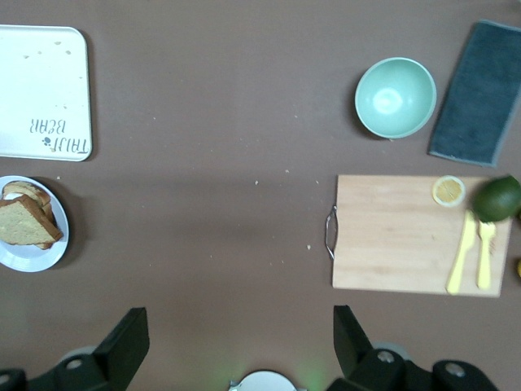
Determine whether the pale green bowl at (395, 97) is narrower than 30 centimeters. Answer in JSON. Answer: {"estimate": true}
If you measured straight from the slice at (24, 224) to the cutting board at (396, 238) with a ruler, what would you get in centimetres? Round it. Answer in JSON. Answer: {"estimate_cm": 76}
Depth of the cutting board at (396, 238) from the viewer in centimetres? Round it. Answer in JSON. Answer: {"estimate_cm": 63}
